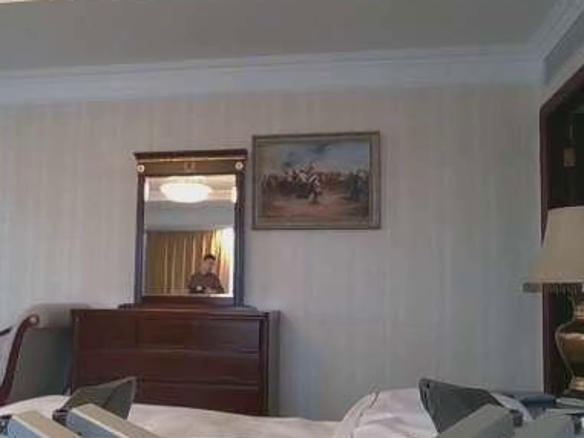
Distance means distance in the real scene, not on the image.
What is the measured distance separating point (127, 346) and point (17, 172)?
1508 mm

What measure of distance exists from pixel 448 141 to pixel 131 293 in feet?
6.946

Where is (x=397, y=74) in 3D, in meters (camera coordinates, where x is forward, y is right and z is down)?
(3.695, 0.624, -0.862)

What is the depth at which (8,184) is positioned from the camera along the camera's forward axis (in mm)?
3845

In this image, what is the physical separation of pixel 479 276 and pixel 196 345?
164.4 cm

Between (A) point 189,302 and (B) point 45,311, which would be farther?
(A) point 189,302

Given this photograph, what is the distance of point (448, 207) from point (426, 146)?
0.383 meters

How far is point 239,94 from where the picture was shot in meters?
3.775

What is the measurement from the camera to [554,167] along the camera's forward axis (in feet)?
11.130

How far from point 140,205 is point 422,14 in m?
1.941

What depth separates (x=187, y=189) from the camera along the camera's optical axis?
145.75 inches

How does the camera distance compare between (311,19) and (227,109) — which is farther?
(227,109)

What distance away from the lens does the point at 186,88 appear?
3812mm

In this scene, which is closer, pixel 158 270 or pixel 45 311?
pixel 45 311

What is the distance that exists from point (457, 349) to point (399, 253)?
0.639 m

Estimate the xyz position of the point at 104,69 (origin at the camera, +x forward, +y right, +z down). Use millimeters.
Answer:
(3842, -1201, -959)

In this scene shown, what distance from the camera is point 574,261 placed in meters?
2.191

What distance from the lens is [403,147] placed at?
3640mm

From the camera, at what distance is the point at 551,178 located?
3389 mm

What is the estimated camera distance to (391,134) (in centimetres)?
365.7

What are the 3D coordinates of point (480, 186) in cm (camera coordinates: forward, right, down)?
(357.2, 108.2, -18.7)
